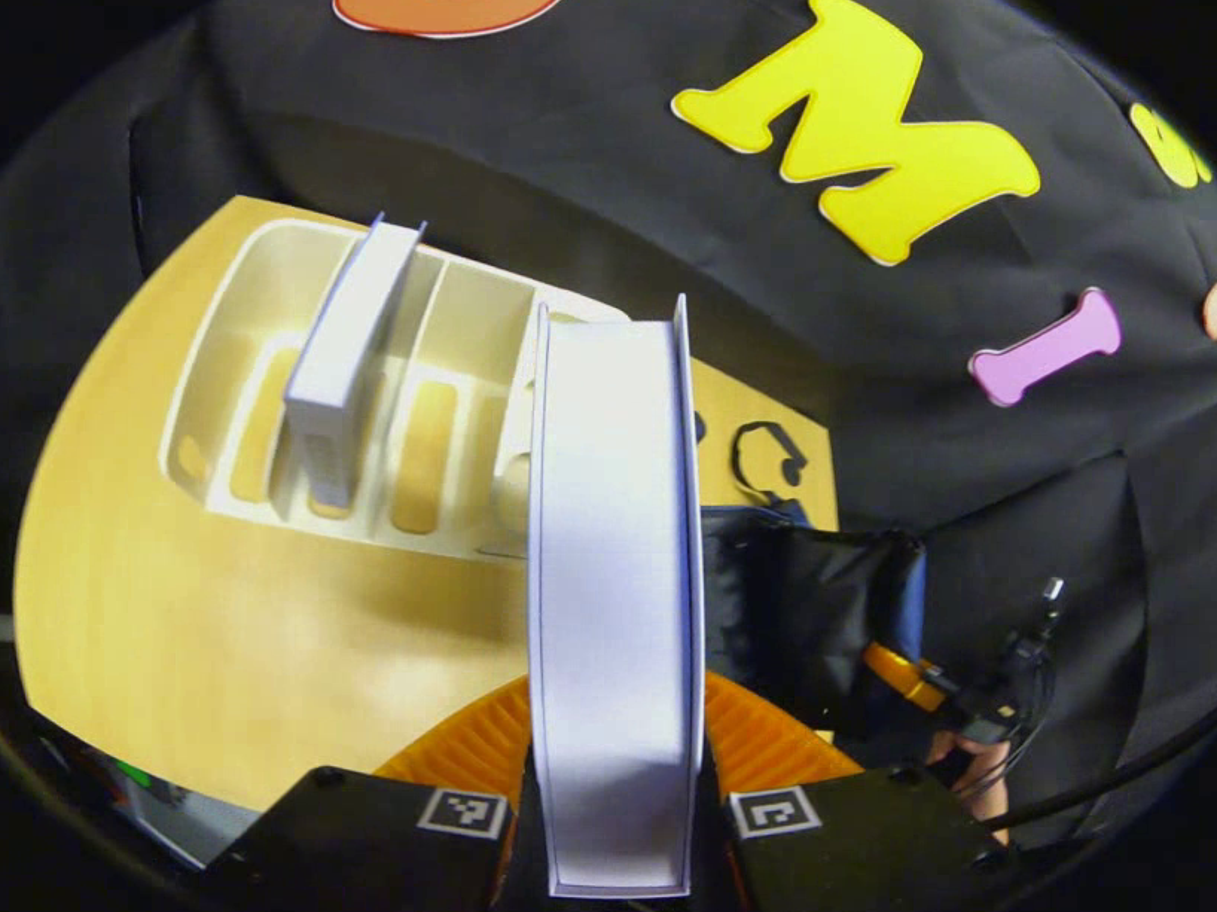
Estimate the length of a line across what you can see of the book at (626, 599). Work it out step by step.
Real span ≈ 3.9 cm
Edges: (529, 602), (703, 598)
Span in pixels = √((703 - 529)² + (602 - 598)²) = 174 px
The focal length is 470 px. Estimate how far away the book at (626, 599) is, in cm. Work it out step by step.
Depth = focal length · real span / span in pixels = 470 · 3.9 / 174 = 10.5 cm
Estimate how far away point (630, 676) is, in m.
0.10
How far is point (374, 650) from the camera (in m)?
0.34
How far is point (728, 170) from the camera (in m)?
0.37
